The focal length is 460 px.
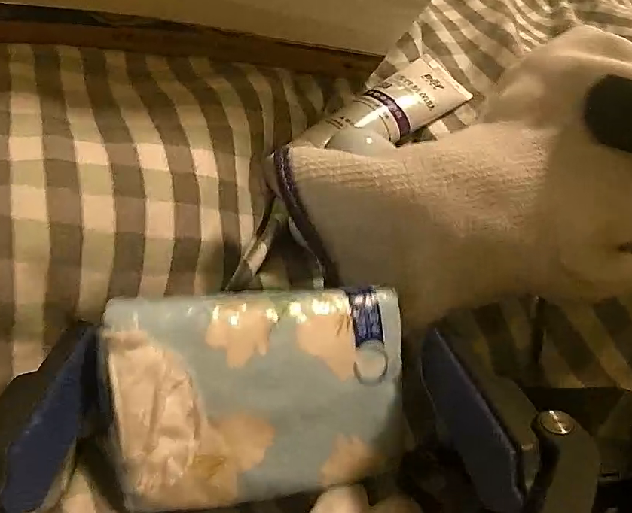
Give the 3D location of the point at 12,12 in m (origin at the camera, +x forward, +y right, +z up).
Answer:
(0.123, -0.108, 0.086)

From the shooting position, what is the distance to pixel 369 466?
0.364 ft

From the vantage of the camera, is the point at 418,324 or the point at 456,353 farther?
the point at 418,324

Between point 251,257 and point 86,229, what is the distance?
0.190 feet

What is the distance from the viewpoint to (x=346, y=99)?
0.668 ft

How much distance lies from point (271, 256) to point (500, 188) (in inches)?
3.11

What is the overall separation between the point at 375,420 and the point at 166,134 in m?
0.104

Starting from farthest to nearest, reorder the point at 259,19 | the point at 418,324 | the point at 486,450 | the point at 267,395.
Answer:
the point at 259,19
the point at 418,324
the point at 267,395
the point at 486,450

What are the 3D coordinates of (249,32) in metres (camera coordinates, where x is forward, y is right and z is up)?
(0.170, -0.025, 0.090)

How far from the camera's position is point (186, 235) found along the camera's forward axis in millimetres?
130

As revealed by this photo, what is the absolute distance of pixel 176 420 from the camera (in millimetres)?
95

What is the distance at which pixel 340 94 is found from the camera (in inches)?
8.05

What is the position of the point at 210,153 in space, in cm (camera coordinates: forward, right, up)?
(14.5, -3.4, 3.3)

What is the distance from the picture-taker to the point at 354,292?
11.3 centimetres

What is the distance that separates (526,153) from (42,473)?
0.129 meters

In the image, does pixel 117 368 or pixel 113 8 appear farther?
pixel 113 8

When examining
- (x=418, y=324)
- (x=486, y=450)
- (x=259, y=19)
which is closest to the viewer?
(x=486, y=450)

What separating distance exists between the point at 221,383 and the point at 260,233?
0.068m

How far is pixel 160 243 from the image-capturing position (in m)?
0.123

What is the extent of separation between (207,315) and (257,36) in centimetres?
12.7

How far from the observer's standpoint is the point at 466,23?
0.793ft

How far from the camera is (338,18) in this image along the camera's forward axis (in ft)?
0.575

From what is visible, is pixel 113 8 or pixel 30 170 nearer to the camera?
pixel 30 170
